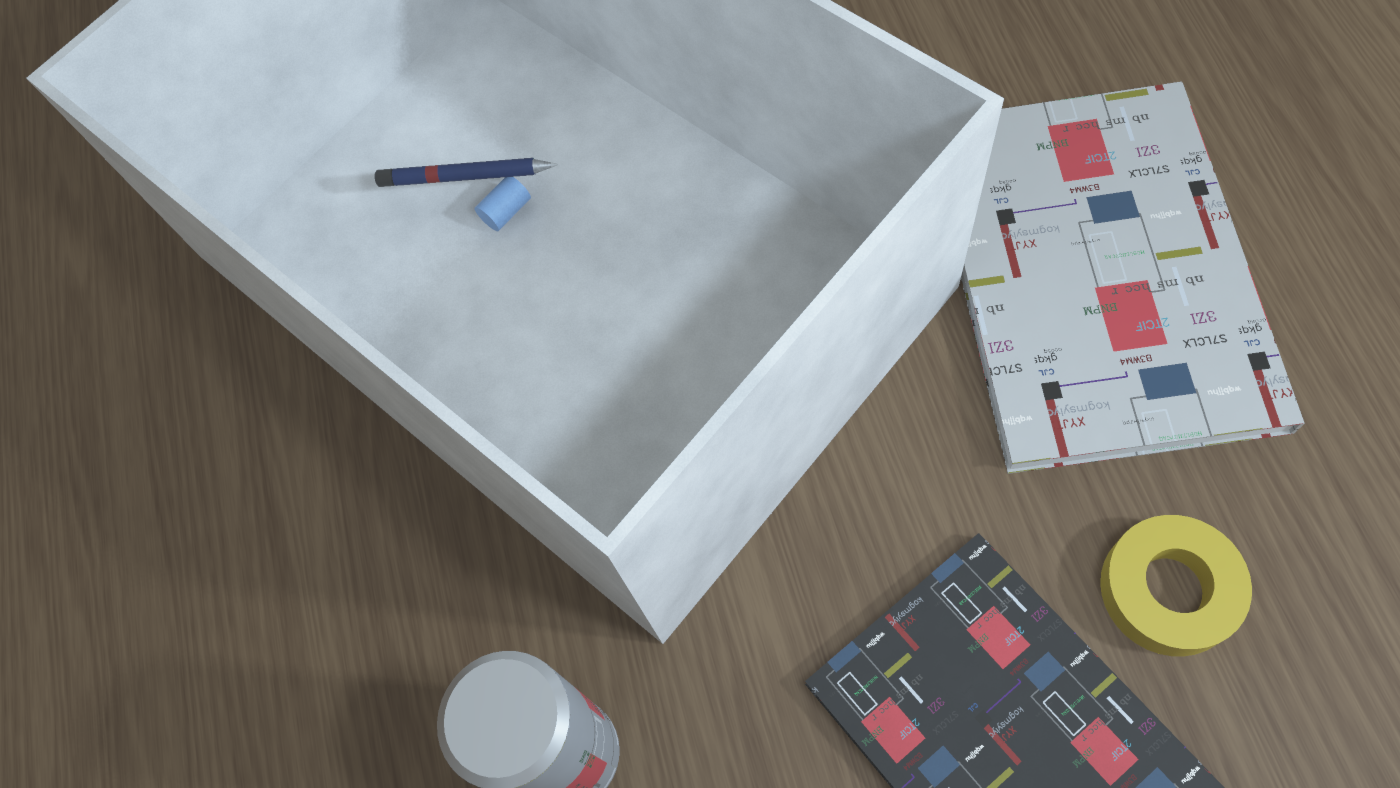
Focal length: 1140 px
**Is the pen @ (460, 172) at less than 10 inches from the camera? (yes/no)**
no

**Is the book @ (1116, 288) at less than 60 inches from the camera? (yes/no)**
yes

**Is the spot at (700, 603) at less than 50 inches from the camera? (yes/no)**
yes

